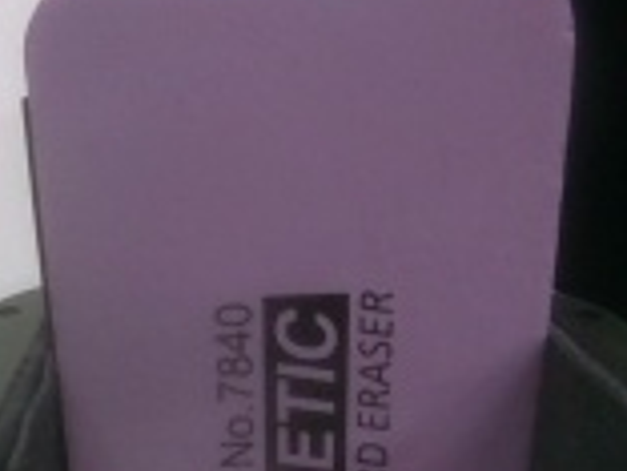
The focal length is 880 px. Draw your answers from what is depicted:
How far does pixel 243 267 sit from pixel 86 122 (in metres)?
0.019

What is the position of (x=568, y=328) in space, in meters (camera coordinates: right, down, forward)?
(0.024, 0.009, 0.086)

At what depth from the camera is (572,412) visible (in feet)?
0.264

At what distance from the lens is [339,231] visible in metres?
0.082

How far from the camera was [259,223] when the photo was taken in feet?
0.264

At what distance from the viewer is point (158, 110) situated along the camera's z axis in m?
0.078

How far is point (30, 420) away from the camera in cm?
7.3

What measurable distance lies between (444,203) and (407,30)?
0.052 feet

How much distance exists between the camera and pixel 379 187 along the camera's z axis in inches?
3.24

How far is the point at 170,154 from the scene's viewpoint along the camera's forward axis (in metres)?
0.079

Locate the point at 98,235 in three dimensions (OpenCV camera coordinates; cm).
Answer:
(-2.0, 0.0, 7.9)

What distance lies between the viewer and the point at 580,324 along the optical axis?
87mm

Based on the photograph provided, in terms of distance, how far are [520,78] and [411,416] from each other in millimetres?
33

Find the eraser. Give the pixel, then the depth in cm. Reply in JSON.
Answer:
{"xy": [299, 360], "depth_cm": 8.2}

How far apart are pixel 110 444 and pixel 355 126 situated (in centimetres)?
3.8
